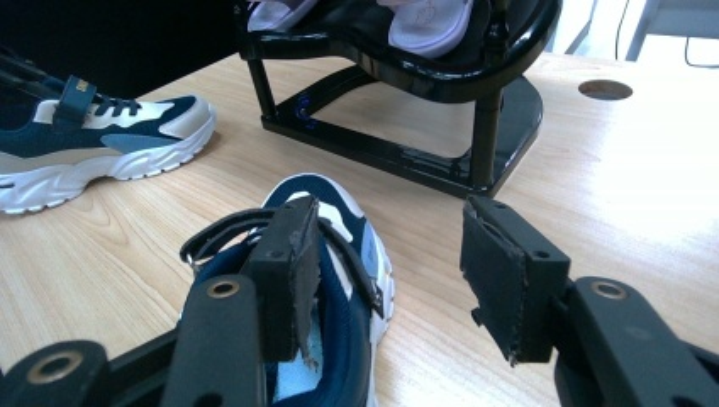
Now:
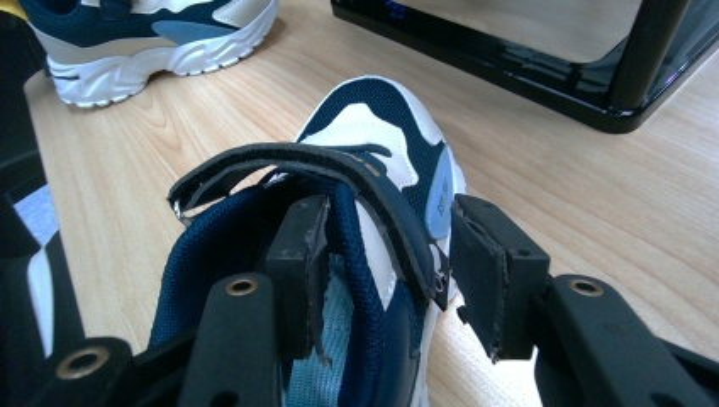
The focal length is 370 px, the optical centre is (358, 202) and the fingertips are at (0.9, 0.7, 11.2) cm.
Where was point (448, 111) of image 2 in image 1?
[364, 196]
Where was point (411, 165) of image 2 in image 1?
[346, 229]
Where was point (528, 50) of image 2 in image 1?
[415, 150]
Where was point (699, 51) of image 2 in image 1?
[520, 148]
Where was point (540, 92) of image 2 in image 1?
[427, 179]
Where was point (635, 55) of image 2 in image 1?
[478, 150]
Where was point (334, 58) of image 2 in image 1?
[268, 161]
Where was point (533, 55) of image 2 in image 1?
[419, 153]
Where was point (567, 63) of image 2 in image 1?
[442, 158]
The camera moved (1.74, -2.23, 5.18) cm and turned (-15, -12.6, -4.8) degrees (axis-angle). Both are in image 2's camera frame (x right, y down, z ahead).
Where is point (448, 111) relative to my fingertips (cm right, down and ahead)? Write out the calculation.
Match in image 1: (364, 196)
Lens distortion: small
With the camera's turn undone = (364, 196) rotated by (15, 12.6, 4.8) degrees = (454, 99)
Shift in y = 99 − 111 = -12 px
Pixels from centre = 99 − 202 = -103 px
Depth = (focal length × move down − pixels from centre × move ahead) / shift = (370 × (-2.23) − (-103) × 5.18) / (-12) = (-825.1 − (-533.54)) / (-12) = -291.56 / (-12) = 24.3 cm
Right of the camera = (x − centre x) × depth / focal length = (448 − 358) × 24.3 / 370 = 5.9 cm
Down from the camera = (y − centre y) × depth / focal length = (111 − 202) × 24.3 / 370 = -6.0 cm
From the fingertips = (right, down, depth) − fingertips = (5.9, -6.0, 24.3) − (0.9, 0.7, 11.2) = (5.0, -6.7, 13.1) cm
Between the fingers? no
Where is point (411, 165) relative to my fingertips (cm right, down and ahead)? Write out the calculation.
Match in image 1: (346, 229)
Lens distortion: small
With the camera's turn undone = (346, 229) rotated by (15, 12.6, 4.8) degrees = (431, 133)
Shift in y = 133 − 165 = -32 px
Pixels from centre = 133 − 202 = -69 px
Depth = (focal length × move down − pixels from centre × move ahead) / shift = (370 × (-2.23) − (-69) × 5.18) / (-32) = (-825.1 − (-357.42)) / (-32) = -467.68 / (-32) = 14.6 cm
Right of the camera = (x − centre x) × depth / focal length = (411 − 358) × 14.6 / 370 = 2.1 cm
Down from the camera = (y − centre y) × depth / focal length = (165 − 202) × 14.6 / 370 = -1.5 cm
From the fingertips = (right, down, depth) − fingertips = (2.1, -1.5, 14.6) − (0.9, 0.7, 11.2) = (1.2, -2.2, 3.4) cm
Between the fingers? no
